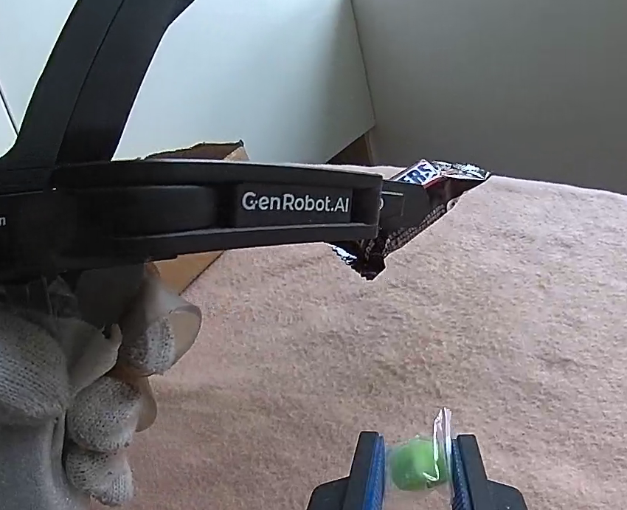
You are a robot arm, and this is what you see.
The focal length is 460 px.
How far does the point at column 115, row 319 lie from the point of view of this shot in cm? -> 13.1
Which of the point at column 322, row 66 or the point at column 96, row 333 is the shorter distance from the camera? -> point at column 96, row 333
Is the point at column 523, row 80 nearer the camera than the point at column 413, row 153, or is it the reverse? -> point at column 523, row 80
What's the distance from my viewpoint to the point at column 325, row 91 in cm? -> 76.3
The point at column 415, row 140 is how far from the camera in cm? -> 85.7
